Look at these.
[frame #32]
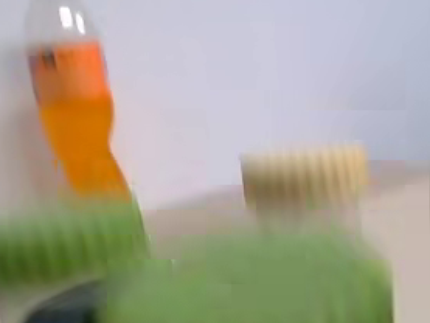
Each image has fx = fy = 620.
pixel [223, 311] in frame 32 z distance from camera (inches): 2.8
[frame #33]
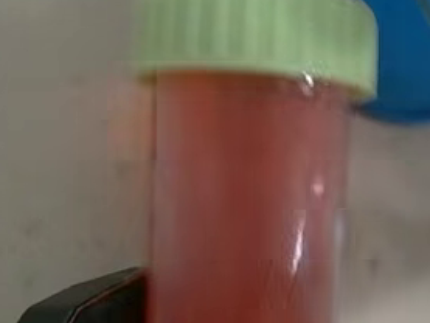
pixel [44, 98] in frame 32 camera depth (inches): 21.8
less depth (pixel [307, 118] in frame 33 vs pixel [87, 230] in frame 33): pixel [307, 118] in frame 33
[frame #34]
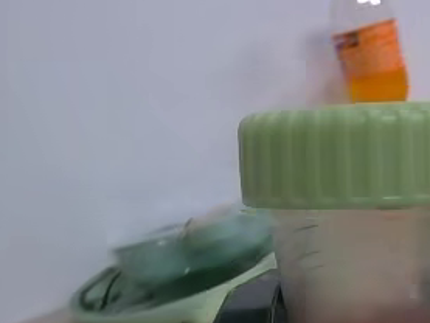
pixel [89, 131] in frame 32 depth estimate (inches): 22.1
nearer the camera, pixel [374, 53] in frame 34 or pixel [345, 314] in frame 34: pixel [345, 314] in frame 34
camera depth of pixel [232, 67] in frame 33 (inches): 3.2
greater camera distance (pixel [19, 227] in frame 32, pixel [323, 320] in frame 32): pixel [19, 227] in frame 32
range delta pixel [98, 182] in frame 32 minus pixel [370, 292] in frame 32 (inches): 19.6
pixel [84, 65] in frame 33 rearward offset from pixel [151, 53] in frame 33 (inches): 0.9
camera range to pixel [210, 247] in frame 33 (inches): 3.2
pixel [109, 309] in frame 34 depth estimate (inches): 20.9
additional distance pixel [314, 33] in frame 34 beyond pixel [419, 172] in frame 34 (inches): 23.7
